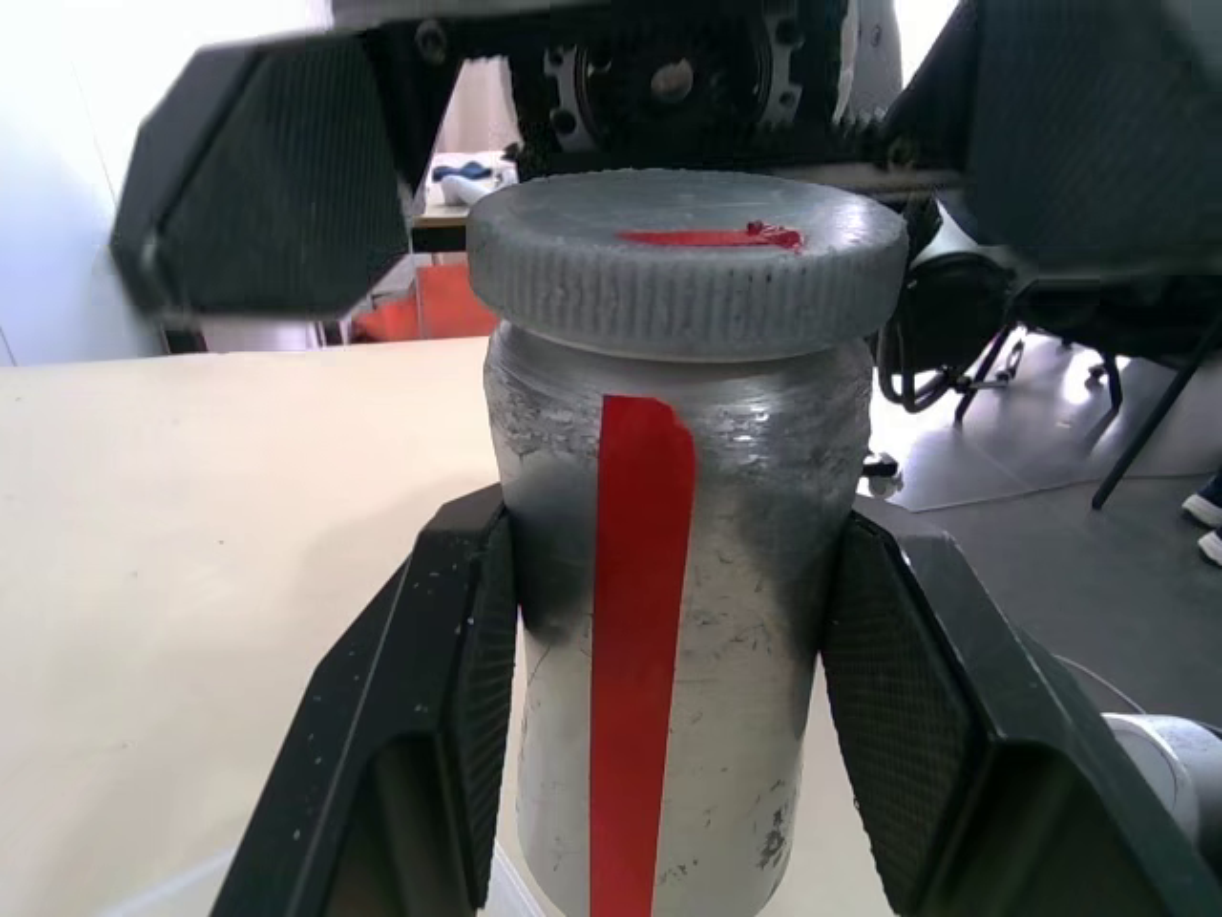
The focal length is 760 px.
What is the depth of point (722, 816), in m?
0.09
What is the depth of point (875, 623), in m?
0.08
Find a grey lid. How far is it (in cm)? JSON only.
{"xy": [554, 268], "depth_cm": 6.7}
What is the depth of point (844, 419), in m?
0.07
